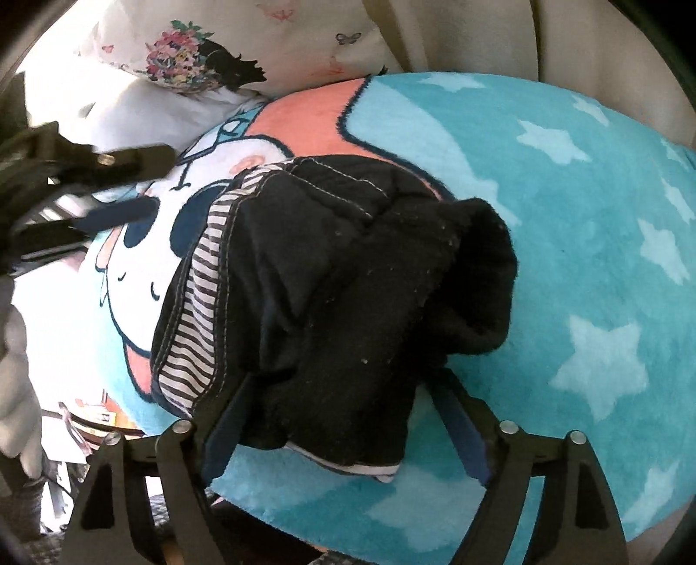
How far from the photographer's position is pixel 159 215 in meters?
0.262

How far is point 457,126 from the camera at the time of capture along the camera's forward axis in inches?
6.27

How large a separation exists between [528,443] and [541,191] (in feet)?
0.471

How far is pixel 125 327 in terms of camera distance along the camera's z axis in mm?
208

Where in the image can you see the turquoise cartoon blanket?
(566, 182)

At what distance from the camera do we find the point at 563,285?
101 mm

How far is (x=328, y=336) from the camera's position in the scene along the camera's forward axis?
0.282 feet

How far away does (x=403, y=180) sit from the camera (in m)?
0.103

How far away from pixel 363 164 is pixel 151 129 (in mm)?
373

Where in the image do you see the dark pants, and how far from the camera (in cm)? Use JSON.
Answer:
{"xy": [331, 277], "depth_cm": 8.8}

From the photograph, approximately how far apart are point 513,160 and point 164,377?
0.247 meters

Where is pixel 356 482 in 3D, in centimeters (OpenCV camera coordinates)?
(0.5, 8.8, 10.5)

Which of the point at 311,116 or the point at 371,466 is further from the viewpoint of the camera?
the point at 311,116

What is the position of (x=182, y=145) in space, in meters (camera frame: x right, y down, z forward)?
(-0.245, -0.230, 0.301)

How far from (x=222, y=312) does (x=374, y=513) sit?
0.118 meters

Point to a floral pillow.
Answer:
[226,48]

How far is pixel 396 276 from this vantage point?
0.271 feet

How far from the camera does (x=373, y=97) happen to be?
19.9 centimetres

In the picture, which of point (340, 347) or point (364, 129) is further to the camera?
point (364, 129)

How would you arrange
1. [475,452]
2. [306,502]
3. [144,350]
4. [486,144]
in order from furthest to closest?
[144,350]
[486,144]
[306,502]
[475,452]
